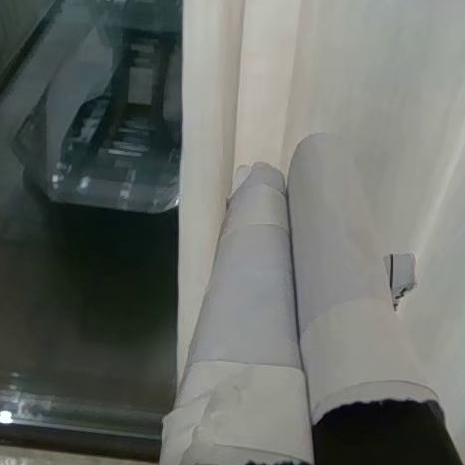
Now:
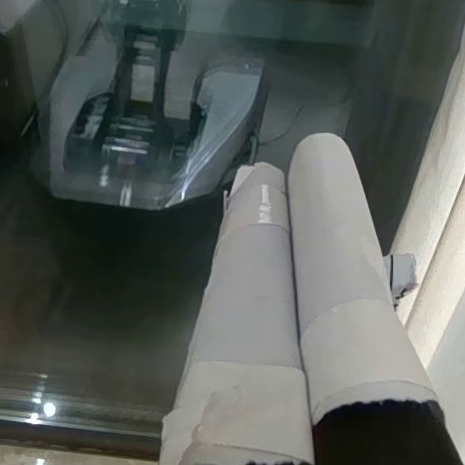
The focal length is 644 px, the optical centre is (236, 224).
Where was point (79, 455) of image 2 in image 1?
out of view
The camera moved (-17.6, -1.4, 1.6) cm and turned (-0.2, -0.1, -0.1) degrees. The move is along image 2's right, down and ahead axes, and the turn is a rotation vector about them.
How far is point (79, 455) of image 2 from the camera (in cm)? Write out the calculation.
Same point in image 1: out of view, so can't triangulate
Estimated depth ≈ 121.8 cm
